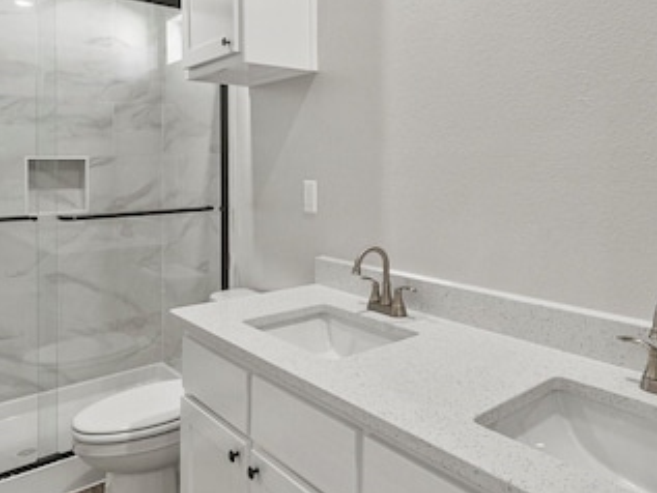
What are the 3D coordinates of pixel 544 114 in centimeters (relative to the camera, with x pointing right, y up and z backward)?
(52, 32, -134)

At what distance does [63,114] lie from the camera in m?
2.65

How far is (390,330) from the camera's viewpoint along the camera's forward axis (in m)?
1.59

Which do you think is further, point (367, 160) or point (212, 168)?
point (212, 168)

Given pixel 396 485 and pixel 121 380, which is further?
pixel 121 380

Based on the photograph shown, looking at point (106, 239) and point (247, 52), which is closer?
point (247, 52)

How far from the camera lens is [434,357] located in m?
1.31

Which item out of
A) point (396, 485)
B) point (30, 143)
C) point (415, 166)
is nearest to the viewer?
point (396, 485)

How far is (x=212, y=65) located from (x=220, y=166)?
76 centimetres

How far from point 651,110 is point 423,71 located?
0.67 m

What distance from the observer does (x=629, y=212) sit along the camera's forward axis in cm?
120

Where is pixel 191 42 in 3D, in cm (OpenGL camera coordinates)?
(-49, 75, -211)

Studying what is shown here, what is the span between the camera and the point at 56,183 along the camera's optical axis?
267cm

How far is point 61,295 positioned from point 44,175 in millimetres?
537

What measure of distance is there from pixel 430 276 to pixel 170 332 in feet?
5.51

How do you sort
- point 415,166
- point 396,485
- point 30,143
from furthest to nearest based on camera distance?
1. point 30,143
2. point 415,166
3. point 396,485

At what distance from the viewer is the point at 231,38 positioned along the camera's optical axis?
1.87 metres

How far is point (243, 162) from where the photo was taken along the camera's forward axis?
2.56 meters

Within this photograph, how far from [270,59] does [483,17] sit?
749 mm

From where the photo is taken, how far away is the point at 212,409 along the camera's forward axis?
5.38ft

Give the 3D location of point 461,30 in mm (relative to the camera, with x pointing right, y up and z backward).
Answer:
(366, 593, -1509)

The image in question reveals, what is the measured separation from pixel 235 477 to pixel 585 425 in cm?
85

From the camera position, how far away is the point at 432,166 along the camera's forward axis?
64.4 inches
